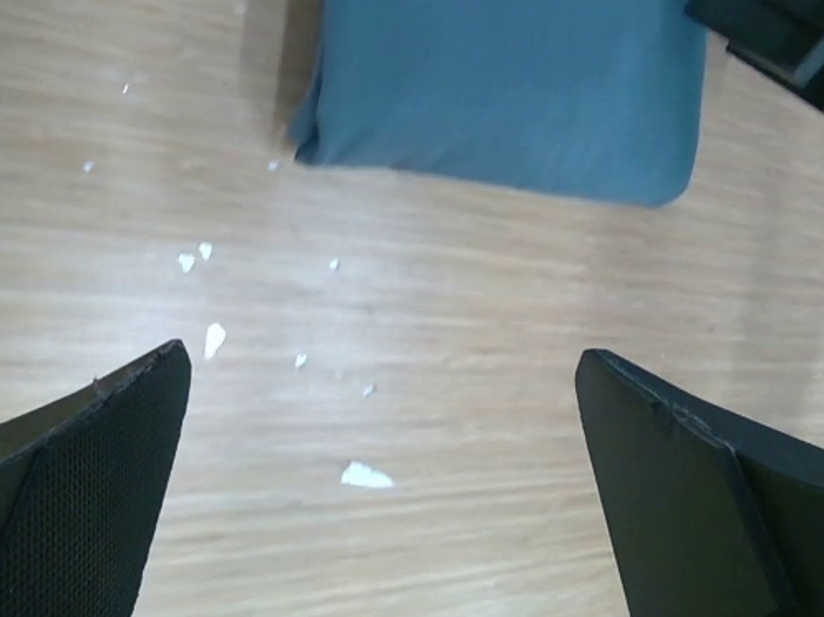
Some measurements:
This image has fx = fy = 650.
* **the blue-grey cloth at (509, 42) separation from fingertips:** 9 inches
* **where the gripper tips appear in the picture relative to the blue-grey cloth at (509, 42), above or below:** below
